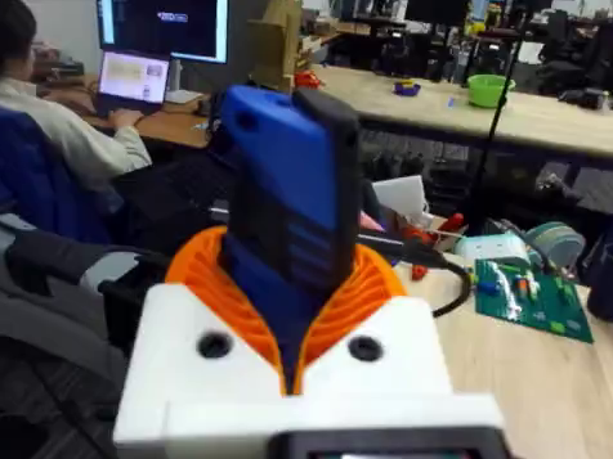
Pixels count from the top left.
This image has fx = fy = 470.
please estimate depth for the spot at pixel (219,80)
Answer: 2.13 m
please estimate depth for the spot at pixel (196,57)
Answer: 1.86 m
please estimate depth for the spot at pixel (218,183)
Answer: 1.07 m
